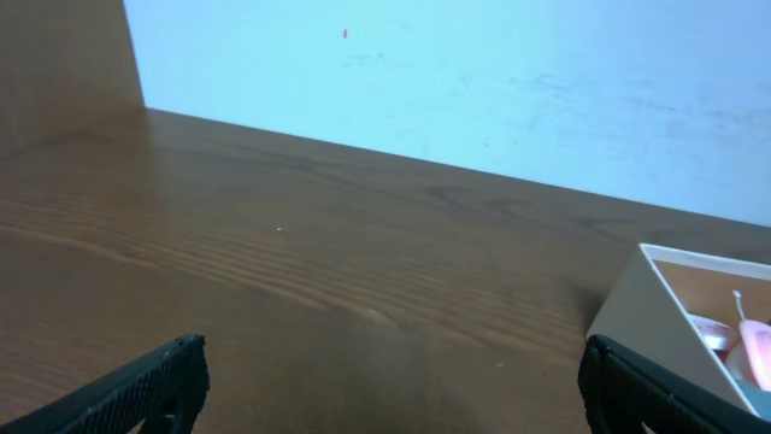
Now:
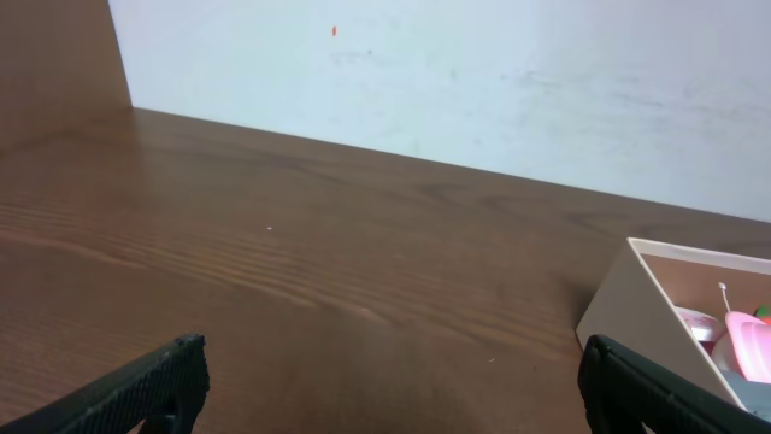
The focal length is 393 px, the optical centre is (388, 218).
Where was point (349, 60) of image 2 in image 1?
[360, 63]
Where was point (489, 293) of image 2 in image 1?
[498, 297]
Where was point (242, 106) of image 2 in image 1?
[253, 108]
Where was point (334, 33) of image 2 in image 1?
[345, 35]
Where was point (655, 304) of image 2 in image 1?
[668, 311]
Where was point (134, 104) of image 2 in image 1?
[147, 104]
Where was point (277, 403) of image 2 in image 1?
[285, 403]
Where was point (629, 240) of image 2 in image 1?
[641, 246]
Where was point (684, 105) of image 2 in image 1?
[698, 110]
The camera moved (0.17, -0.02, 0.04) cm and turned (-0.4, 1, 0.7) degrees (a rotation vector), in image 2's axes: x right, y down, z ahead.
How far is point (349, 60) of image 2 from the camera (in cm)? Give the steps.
In image 1: (360, 63)
Lens distortion: small
Corrected for the turn = (360, 63) rotated by (0.4, -1, -0.7) degrees = (351, 60)
Disparity in x = 351 - 349 = 2 px, too small to triangulate
Depth by eye: about 54.9 cm
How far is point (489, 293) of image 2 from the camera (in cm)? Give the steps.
In image 1: (498, 297)
Lens distortion: small
Corrected for the turn = (498, 297) rotated by (0.4, -1, -0.7) degrees = (491, 292)
Disparity in x = 491 - 489 = 2 px, too small to triangulate
Depth by eye: about 37.0 cm
